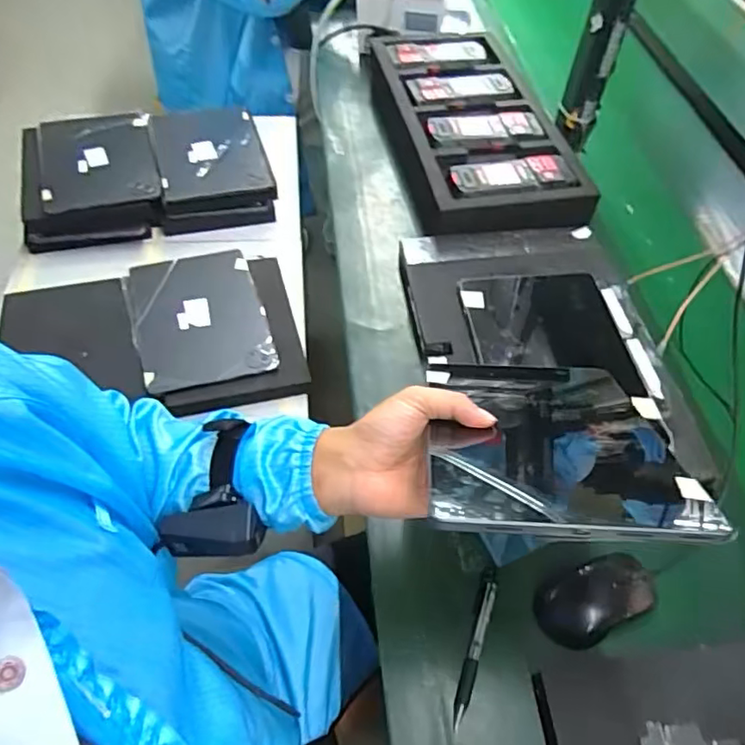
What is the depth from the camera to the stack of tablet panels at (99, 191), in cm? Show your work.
Edges: (20, 183), (161, 183)
Real size across the view ≈ 22.8 cm
Size in pixels = 161 − 20 = 141 px
Focal length ≈ 570 px
Distance = focal length × real size / size in pixels = 570 × 22.8 / 141 = 92.2 cm
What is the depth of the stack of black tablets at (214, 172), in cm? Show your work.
Edges: (158, 172), (272, 172)
Real size across the view ≈ 19.6 cm
Size in pixels = 272 − 158 = 114 px
Distance = focal length × real size / size in pixels = 570 × 19.6 / 114 = 98.0 cm
